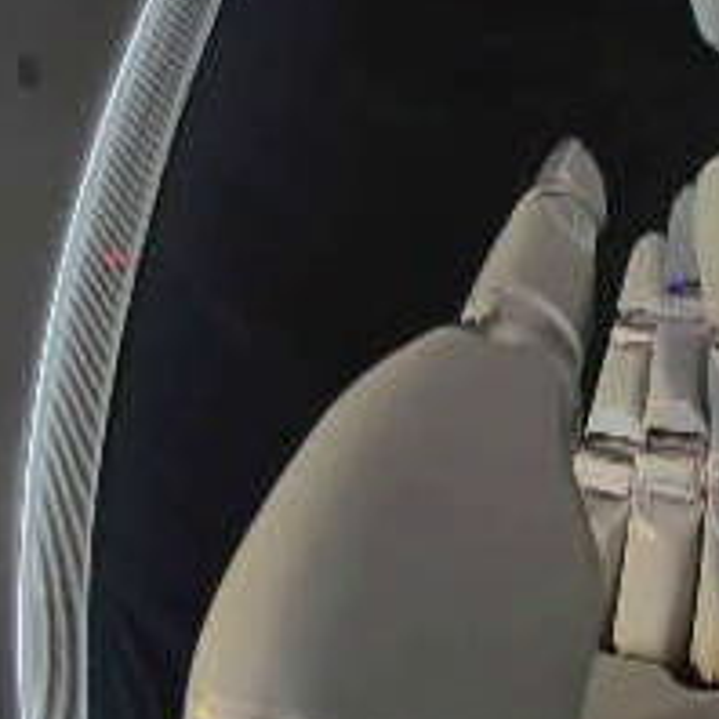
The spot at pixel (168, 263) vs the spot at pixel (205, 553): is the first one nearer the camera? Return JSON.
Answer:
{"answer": false}
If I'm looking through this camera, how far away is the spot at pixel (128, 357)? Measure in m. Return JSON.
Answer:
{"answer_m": 1.43}
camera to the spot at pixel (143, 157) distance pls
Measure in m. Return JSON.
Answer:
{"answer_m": 1.50}
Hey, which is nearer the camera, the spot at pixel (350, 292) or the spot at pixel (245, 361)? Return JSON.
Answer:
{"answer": "spot at pixel (350, 292)"}
